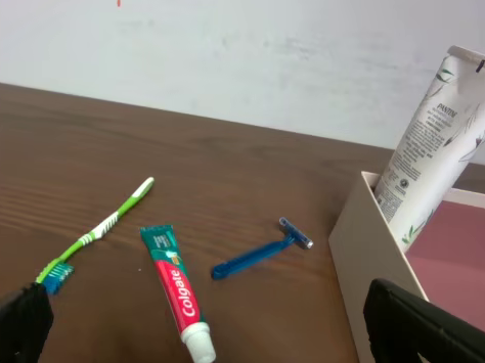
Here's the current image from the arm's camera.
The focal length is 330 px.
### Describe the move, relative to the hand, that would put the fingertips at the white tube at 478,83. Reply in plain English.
19.4 cm to the right, 3.2 cm up and 16.6 cm forward from the fingertips.

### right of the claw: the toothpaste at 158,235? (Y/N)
N

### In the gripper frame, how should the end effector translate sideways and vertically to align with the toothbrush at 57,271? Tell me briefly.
Move 11.9 cm to the left and 11.8 cm down.

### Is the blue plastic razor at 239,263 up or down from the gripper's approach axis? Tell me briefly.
It's down in the gripper's frame.

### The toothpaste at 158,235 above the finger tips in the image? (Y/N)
Y.

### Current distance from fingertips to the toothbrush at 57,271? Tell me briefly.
I estimate 22.1 cm.

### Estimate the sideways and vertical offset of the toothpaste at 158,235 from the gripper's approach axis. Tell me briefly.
You'd move 4.1 cm to the left and 11.8 cm down.

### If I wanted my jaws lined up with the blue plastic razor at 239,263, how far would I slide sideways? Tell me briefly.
Probably 3.8 cm to the right.

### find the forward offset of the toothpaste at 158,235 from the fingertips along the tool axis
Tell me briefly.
That'd be 19.6 cm.

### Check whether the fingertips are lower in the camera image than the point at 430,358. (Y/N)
N.

